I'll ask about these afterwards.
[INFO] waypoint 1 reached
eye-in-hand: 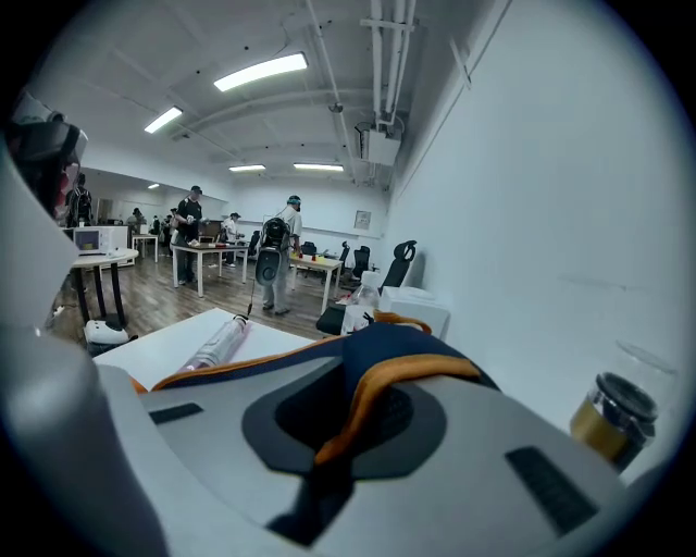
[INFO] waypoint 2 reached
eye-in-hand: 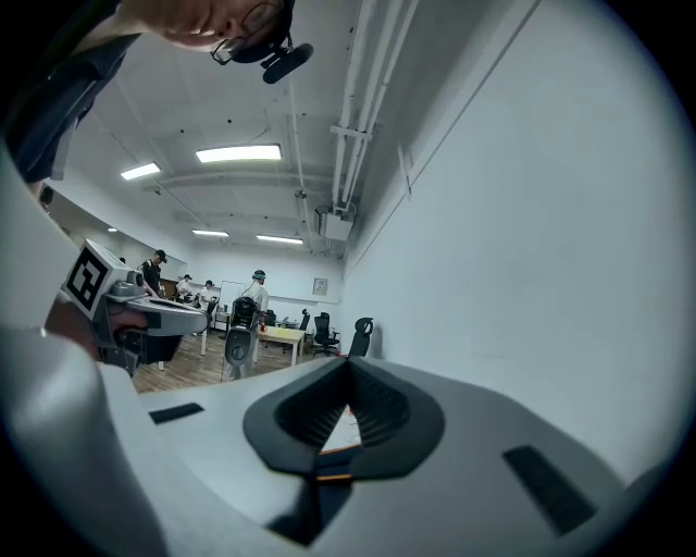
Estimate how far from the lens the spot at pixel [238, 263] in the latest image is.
4.77 metres
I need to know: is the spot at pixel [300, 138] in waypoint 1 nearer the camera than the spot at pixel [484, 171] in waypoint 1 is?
No
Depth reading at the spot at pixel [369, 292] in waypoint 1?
0.27 metres
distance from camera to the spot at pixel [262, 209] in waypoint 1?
4.88 metres
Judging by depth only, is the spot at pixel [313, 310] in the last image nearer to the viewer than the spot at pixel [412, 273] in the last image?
No
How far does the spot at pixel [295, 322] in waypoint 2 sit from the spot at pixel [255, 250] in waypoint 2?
2.67 metres
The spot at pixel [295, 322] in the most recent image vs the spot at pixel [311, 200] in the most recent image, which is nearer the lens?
The spot at pixel [311, 200] in the most recent image
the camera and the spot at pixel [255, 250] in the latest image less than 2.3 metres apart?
No
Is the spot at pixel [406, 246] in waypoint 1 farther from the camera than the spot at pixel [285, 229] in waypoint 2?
No
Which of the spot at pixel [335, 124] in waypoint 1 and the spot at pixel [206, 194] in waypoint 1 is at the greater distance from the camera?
The spot at pixel [206, 194] in waypoint 1
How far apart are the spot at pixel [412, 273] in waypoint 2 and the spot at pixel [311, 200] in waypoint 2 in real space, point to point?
2.99 metres
